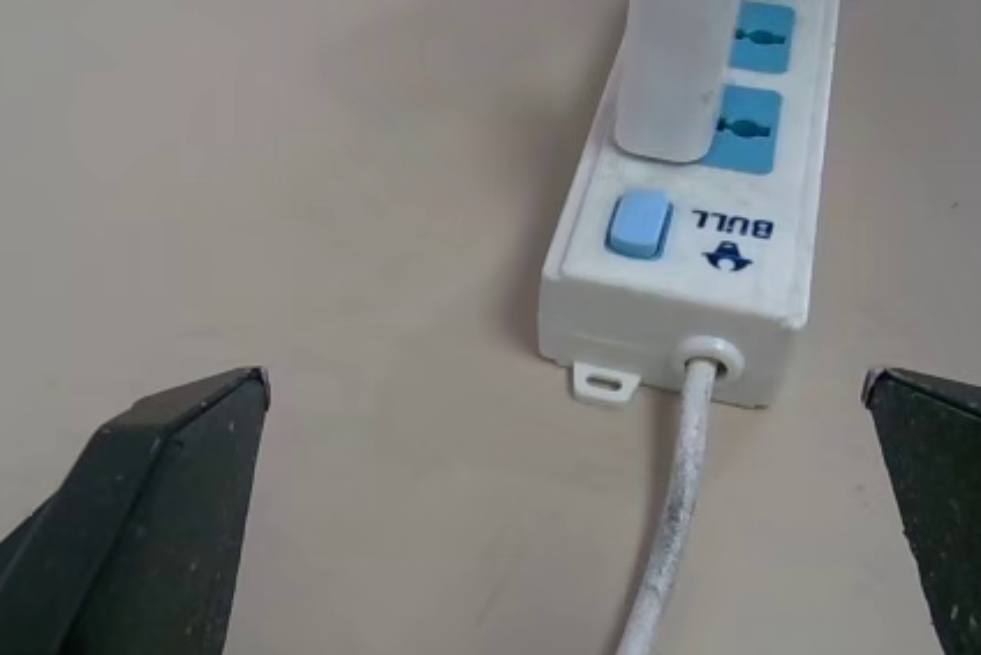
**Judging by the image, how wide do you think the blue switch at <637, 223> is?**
Something like 1.2 centimeters.

